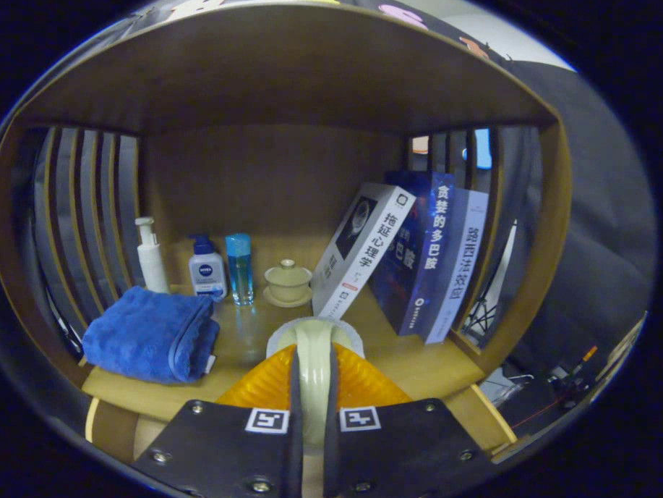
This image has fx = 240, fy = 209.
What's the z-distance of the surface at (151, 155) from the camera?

~0.317 meters.

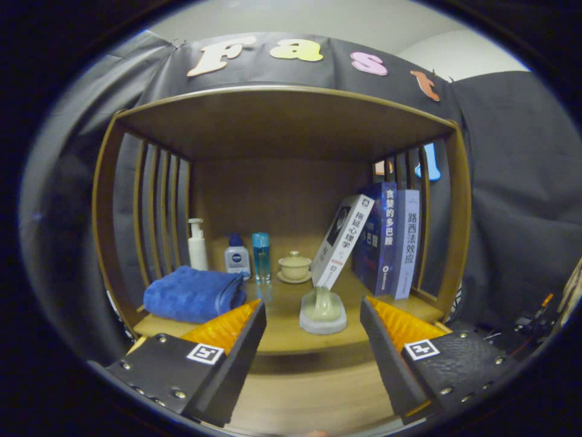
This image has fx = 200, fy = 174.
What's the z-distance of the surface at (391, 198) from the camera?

~0.347 meters.

